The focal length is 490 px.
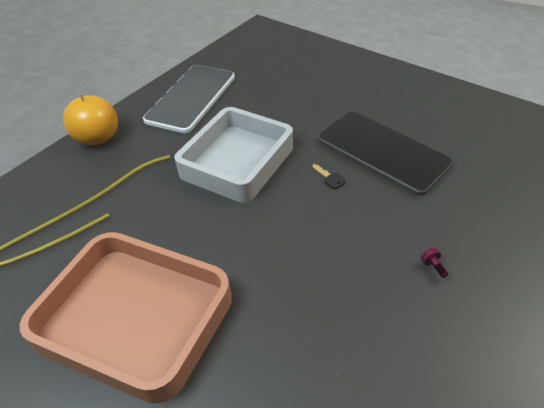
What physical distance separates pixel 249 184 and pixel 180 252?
0.340ft

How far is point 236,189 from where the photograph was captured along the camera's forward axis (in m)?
0.54

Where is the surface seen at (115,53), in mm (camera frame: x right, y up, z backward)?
(-742, 718, -2391)

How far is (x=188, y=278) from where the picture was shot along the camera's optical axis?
485mm

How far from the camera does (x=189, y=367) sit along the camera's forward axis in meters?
0.41

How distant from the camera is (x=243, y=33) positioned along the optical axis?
0.82 meters

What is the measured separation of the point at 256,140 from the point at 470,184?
0.27m

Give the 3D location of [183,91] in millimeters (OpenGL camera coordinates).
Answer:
(-124, 157, -698)

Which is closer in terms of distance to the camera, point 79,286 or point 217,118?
point 79,286

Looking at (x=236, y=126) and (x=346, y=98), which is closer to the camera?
(x=236, y=126)

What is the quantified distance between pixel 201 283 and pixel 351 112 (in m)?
0.31

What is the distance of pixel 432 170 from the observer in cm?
56.5

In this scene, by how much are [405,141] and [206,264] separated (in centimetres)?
29.9

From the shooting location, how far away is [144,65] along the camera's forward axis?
2305 mm

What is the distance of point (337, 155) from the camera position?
23.78 inches

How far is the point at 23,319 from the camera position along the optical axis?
437 mm

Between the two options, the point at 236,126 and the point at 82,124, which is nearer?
the point at 82,124
